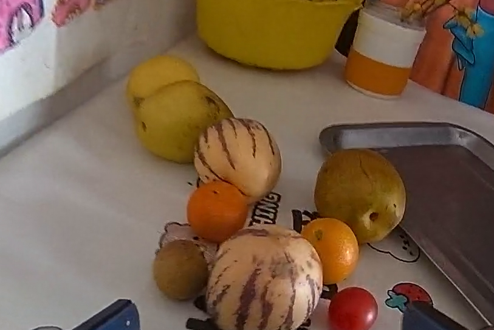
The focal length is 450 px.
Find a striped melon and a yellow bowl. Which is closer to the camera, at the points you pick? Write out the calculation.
Striped melon: at (265, 286), depth ~ 17.0 cm
Yellow bowl: at (251, 25), depth ~ 43.0 cm
Comparison: 17.0 < 43.0
Closer: striped melon
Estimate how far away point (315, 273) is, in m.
0.18
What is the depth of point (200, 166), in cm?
25.3
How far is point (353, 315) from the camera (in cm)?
19.5
